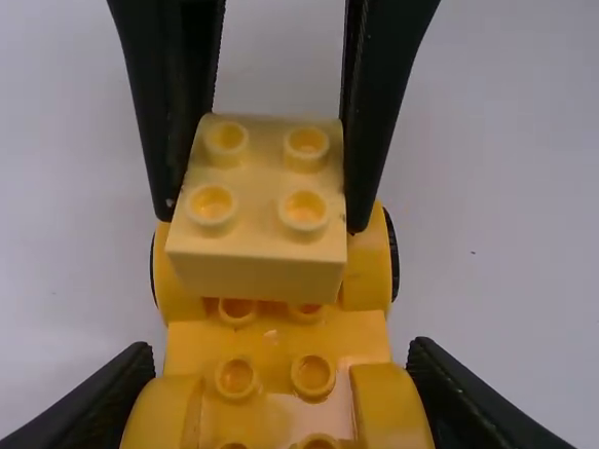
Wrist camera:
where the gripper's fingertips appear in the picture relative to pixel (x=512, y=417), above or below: above
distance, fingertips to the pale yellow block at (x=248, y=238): 39 millimetres
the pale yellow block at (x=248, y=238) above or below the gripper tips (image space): above
